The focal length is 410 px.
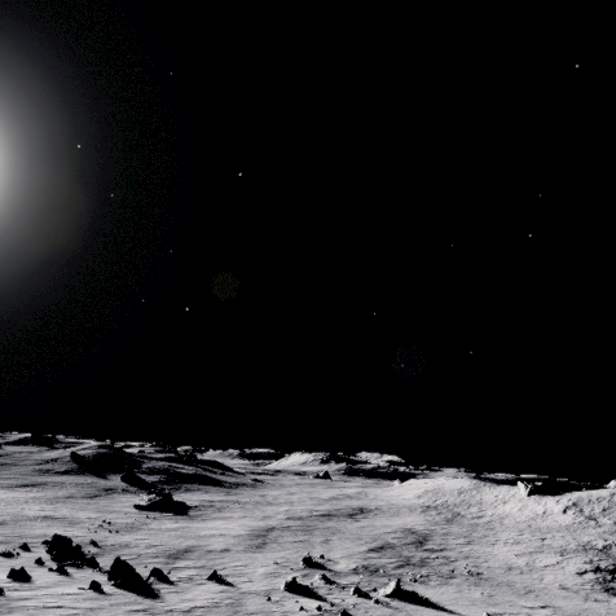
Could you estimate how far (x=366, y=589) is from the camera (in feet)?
89.2

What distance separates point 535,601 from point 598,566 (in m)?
17.2

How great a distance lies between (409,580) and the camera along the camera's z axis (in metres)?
30.2

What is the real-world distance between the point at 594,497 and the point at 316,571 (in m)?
60.6

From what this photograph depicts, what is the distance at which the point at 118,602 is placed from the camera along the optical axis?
20.5 metres

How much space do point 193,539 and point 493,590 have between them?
27.8 meters

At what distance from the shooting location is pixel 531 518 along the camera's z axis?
62868 millimetres

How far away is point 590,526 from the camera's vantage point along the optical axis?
56.2 m

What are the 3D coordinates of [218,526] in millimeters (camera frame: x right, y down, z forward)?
(-11183, 27338, 50241)

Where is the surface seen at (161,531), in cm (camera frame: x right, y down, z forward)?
(-1596, 2449, 4390)

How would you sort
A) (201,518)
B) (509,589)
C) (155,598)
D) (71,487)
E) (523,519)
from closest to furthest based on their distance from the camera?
(155,598) → (509,589) → (201,518) → (523,519) → (71,487)

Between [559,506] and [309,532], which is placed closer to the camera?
[309,532]

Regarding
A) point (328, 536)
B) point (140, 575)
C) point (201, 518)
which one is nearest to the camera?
point (140, 575)

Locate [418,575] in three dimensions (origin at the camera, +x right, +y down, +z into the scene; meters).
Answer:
(8.53, 20.92, 31.49)

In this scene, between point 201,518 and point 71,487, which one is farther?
point 71,487

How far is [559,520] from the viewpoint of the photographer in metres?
60.0

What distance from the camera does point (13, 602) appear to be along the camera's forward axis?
1858 centimetres

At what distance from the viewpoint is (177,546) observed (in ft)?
122

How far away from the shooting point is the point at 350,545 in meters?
42.5

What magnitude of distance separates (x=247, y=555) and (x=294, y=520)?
24.2 m

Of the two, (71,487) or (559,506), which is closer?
(559,506)

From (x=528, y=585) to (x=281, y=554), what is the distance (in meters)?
20.2

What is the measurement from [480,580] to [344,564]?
10686mm
